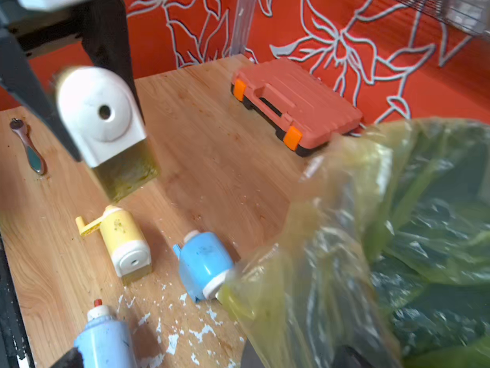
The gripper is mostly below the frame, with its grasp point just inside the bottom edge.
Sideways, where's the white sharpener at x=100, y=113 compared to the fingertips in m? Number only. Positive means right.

-0.067

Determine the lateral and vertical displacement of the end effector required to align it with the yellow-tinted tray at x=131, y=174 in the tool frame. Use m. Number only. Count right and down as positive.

-0.057, -0.025

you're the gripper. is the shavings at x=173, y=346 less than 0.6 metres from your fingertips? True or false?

true

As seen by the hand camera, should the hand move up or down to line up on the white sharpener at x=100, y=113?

up

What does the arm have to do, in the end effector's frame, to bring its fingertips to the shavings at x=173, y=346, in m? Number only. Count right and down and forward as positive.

-0.047, 0.207, 0.168

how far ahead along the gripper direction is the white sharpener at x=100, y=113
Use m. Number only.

0.105

